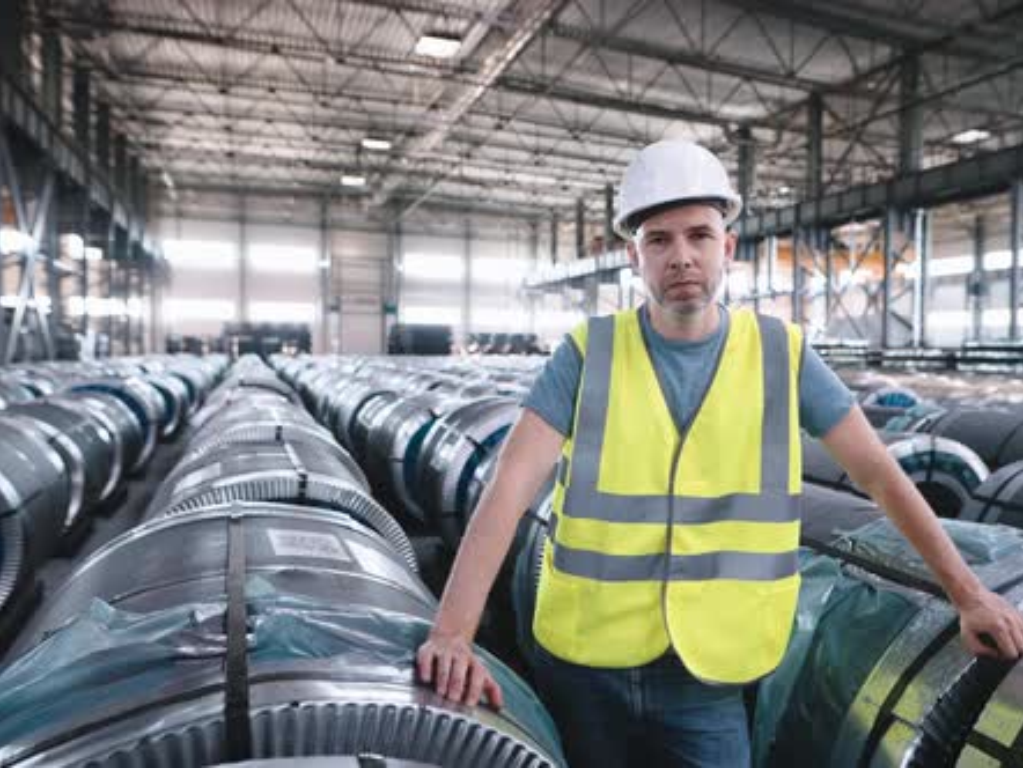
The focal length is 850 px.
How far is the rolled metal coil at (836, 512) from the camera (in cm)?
249.8
